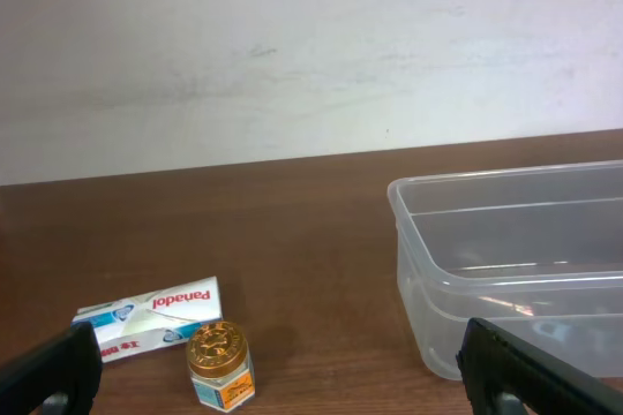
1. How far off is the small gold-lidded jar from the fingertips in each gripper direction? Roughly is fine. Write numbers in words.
Four centimetres to the left, eleven centimetres down, ten centimetres forward.
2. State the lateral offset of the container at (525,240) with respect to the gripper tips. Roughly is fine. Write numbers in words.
Twenty-one centimetres to the right.
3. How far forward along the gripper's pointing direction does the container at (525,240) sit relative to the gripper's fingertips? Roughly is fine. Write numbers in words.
Twenty-one centimetres.
